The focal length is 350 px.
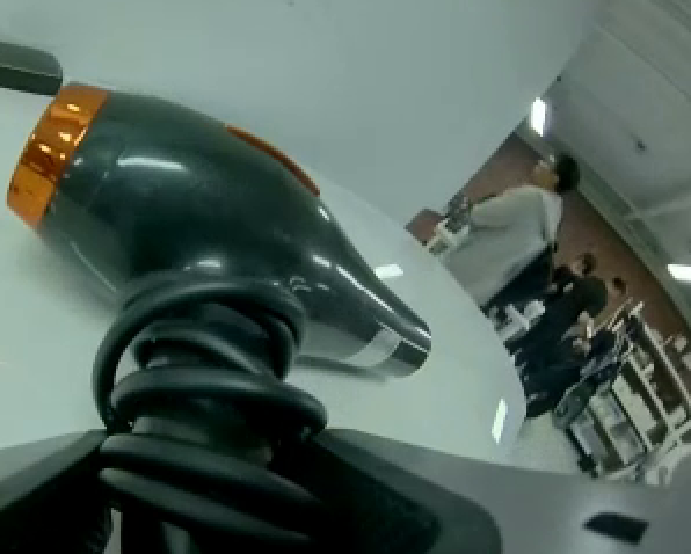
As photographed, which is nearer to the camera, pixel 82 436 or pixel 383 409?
pixel 82 436

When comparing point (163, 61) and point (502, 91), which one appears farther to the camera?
point (502, 91)

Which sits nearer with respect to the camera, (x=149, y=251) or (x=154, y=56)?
(x=149, y=251)

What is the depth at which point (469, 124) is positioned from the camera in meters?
1.125

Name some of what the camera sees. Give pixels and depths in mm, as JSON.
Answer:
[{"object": "small black box", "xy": [19, 66], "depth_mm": 164}]

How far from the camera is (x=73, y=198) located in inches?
3.60

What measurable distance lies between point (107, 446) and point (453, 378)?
1.098ft

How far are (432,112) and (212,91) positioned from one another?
2.136ft

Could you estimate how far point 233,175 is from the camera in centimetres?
11.7

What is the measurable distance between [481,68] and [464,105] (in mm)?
123

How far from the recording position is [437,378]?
33.0 centimetres

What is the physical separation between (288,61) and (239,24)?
0.356 feet

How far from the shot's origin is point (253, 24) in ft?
1.172

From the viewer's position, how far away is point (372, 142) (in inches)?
30.74

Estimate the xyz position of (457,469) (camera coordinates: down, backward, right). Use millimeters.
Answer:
(47, -87, 31)

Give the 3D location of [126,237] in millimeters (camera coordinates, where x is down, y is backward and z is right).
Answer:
(-14, -101, -72)

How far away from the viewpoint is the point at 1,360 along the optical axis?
0.081 m

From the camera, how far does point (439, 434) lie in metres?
0.268
